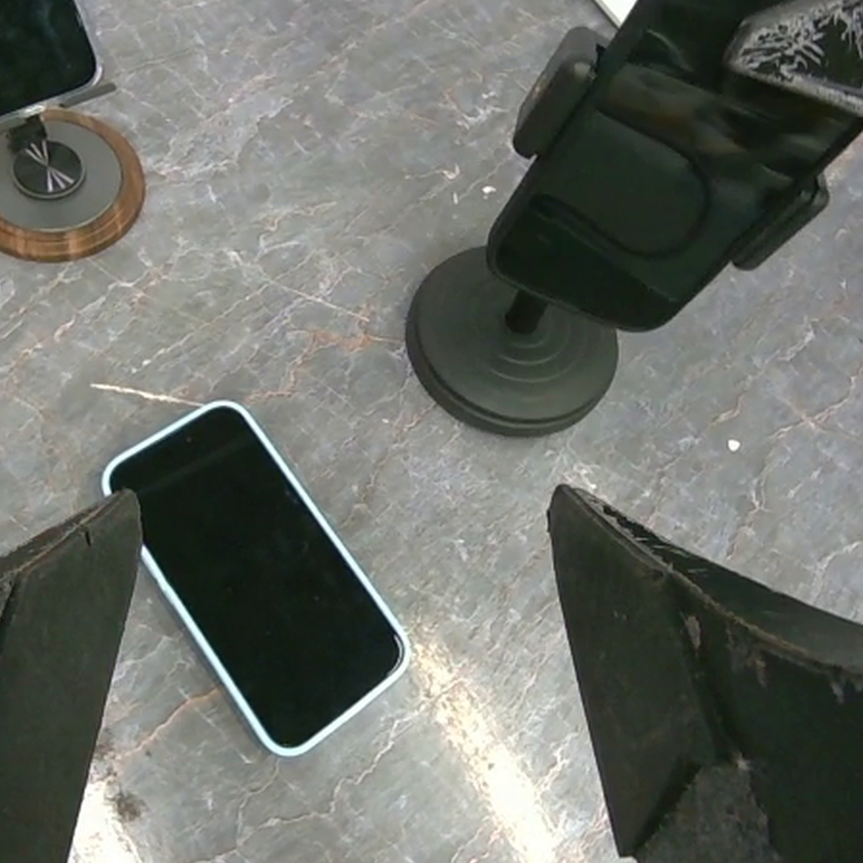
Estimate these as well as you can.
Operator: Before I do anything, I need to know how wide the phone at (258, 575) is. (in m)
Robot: 0.075 m
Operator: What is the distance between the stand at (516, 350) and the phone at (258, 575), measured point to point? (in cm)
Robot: 17.2 cm
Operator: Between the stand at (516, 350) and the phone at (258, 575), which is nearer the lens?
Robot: the phone
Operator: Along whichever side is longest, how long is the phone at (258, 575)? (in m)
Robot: 0.150 m
